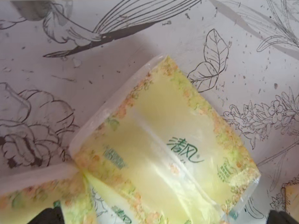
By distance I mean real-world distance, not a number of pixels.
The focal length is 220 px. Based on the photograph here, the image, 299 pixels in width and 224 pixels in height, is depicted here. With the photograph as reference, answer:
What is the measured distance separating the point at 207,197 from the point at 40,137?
0.438 feet

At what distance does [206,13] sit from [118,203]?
176mm

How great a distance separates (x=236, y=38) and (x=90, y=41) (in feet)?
0.47

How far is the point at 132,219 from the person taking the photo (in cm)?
16.1

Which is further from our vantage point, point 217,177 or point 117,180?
point 217,177

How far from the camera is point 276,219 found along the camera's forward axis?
0.09 m

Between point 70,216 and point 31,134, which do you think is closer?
point 70,216

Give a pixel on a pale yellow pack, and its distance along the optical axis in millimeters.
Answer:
(161,157), 163 millimeters

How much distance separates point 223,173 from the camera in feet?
0.57

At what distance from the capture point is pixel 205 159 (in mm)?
171

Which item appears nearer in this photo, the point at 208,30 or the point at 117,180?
the point at 117,180

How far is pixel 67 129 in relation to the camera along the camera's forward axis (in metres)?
0.18

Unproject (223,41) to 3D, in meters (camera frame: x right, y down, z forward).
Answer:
(0.075, -0.067, 0.211)

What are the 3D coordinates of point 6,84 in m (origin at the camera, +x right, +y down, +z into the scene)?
(-0.102, -0.019, 0.165)

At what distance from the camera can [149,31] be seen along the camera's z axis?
192mm

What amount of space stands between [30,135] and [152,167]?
92 mm

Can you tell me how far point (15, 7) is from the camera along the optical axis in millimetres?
166

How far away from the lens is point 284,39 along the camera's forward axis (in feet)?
0.76
